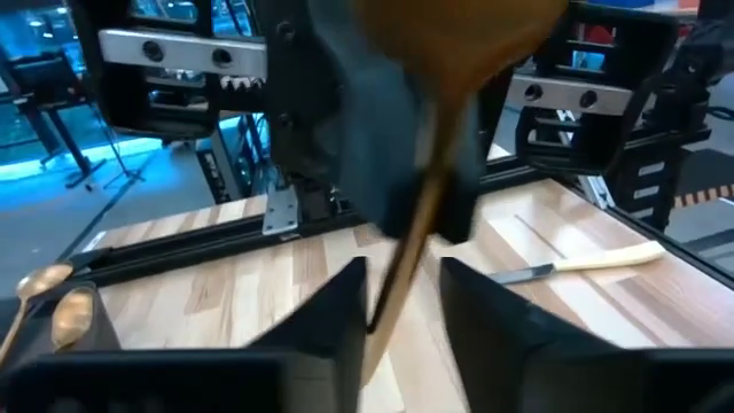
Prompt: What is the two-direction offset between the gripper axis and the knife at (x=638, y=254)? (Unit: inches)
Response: right: 10.7 inches and down: 4.8 inches

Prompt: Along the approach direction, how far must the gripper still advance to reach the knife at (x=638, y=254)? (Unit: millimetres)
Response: 254 millimetres

